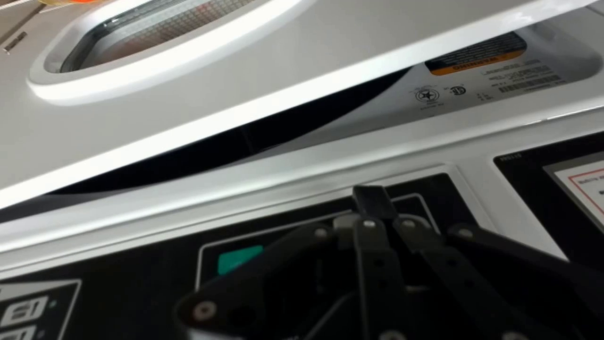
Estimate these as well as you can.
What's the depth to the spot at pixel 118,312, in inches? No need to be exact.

7 in

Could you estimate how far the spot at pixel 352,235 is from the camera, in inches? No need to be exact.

5 in

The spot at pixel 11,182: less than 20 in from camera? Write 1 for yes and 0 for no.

1

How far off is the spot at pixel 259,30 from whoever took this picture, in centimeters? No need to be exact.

28 cm

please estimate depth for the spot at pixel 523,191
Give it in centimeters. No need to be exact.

18 cm

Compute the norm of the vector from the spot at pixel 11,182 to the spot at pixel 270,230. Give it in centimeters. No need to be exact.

18 cm

